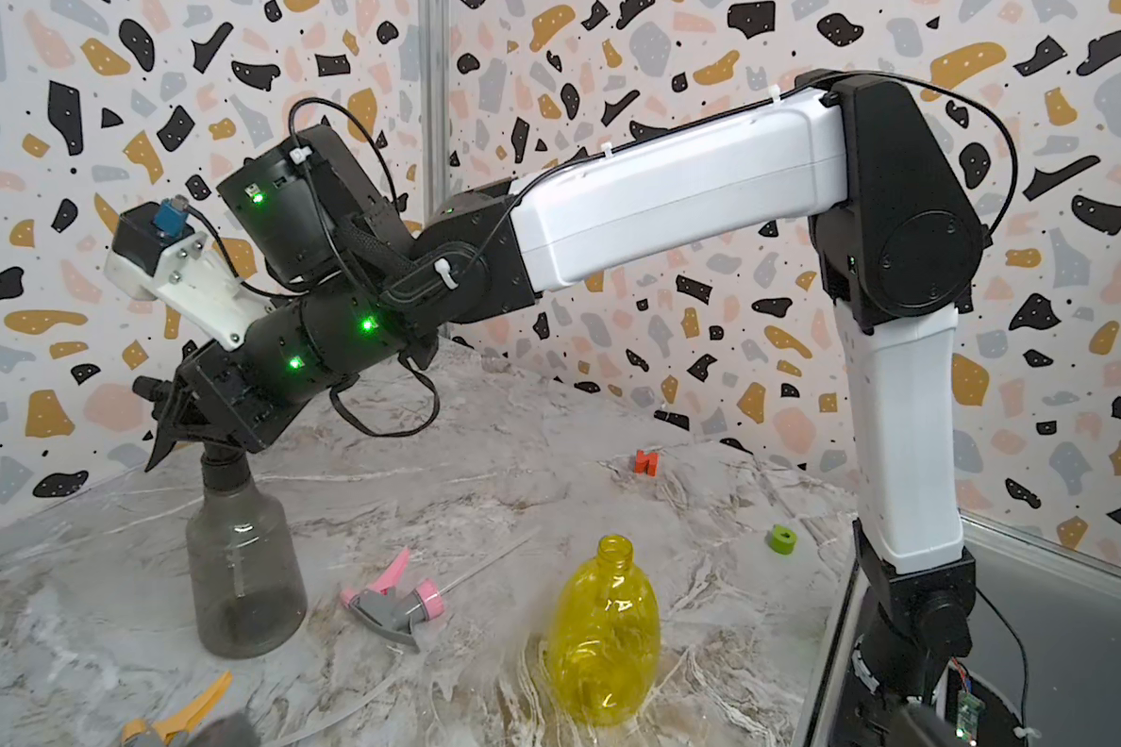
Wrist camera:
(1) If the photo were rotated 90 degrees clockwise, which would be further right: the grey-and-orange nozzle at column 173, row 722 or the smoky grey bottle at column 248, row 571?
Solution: the smoky grey bottle
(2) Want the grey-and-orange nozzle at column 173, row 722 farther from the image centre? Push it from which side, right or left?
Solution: right
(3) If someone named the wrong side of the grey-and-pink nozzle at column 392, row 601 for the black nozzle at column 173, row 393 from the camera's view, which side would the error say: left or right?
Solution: right
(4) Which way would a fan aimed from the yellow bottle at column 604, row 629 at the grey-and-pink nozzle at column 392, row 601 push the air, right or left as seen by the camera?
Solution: left
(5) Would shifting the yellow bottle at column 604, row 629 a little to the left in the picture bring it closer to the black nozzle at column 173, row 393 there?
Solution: yes
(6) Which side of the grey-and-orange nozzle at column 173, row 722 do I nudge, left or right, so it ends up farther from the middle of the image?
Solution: right
